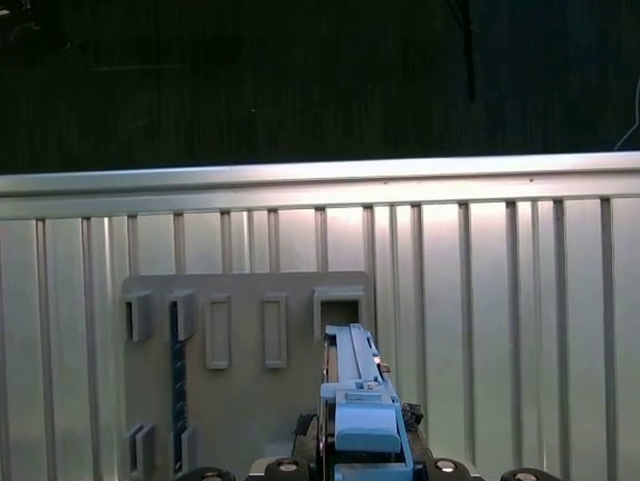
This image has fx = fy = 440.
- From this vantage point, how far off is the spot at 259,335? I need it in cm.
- Depth: 35.9cm.
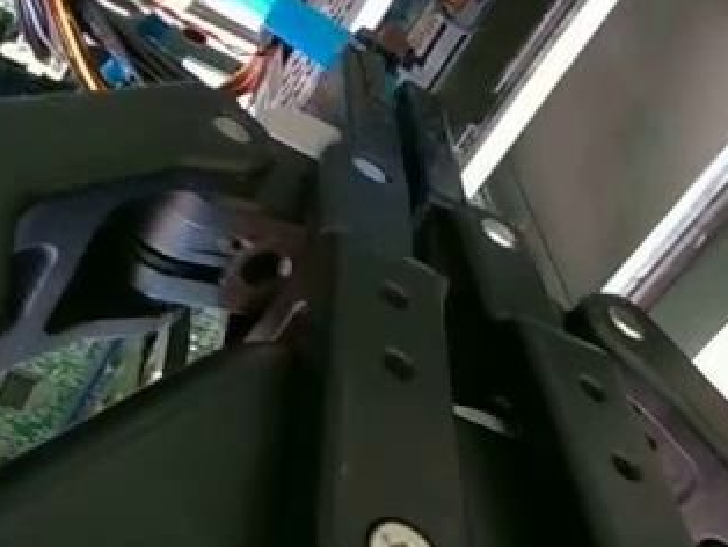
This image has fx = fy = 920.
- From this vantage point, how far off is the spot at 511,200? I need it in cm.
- Depth: 32.2cm.
